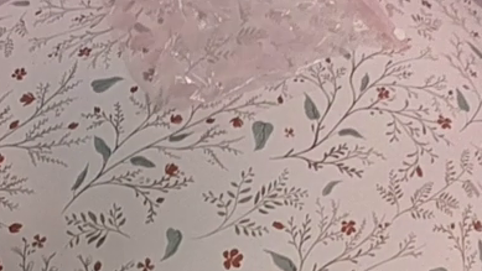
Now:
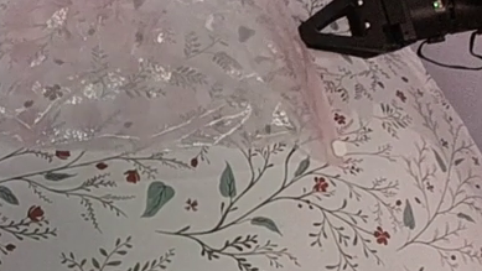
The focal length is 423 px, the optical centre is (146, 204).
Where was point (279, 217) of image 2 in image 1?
[359, 125]
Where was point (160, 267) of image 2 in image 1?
[281, 185]
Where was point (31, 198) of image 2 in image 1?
[164, 159]
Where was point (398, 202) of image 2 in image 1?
[450, 92]
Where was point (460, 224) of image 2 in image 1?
out of view
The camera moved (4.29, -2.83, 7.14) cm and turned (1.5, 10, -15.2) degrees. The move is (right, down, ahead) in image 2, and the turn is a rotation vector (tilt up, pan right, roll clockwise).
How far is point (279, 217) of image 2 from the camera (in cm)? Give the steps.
Match in image 1: (359, 125)
Lens distortion: too large to triangulate
Depth: about 32.6 cm
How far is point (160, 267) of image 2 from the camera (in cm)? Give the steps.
Match in image 1: (281, 185)
Lens distortion: too large to triangulate
Depth: about 29.1 cm
